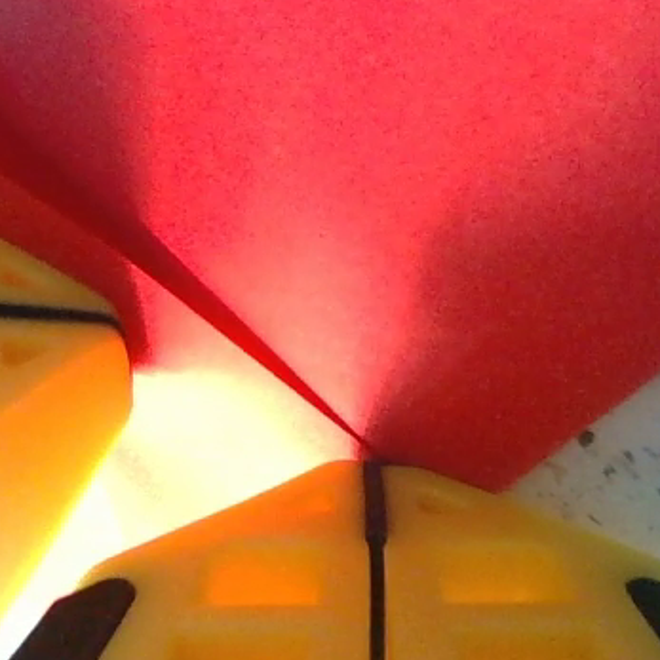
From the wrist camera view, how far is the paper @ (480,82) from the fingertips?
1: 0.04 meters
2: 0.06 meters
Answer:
2
